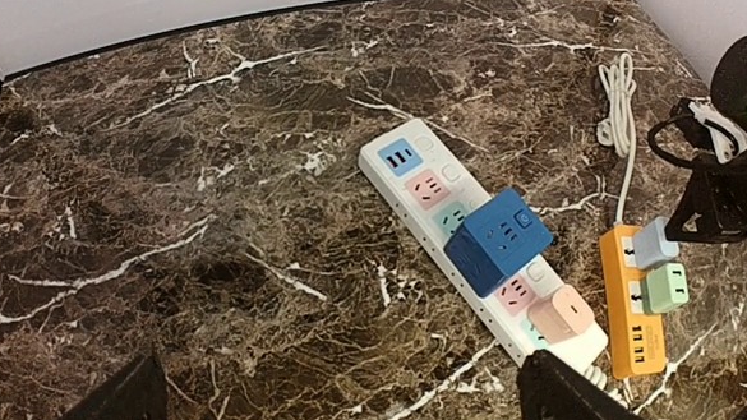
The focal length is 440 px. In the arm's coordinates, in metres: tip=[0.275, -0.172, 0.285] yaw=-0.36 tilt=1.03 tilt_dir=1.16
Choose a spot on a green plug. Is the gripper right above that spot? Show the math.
Green plug: pixel (664, 290)
Spot straight below the gripper: (317, 408)
Error right in the image ≈ 0.314 m
Error up in the image ≈ 0.065 m
Image right, in the arm's axes = (cos(yaw), sin(yaw)) = (cos(-0.36), sin(-0.36)) = (0.936, -0.352)
Image up, in the arm's axes = (-sin(yaw), cos(yaw)) = (0.352, 0.936)
Move = error right * image right + error up * image up = 0.314 * (0.936, -0.352) + 0.065 * (0.352, 0.936) = (0.317, -0.050) m
New position = tip + move = (0.275, -0.172) + (0.317, -0.050) = (0.592, -0.222) m
Length of the move = sqrt(0.317^2 + (-0.050)^2) = 0.321 m
Lined up (within 0.02 m)? 0.321 >= 0.02, so no
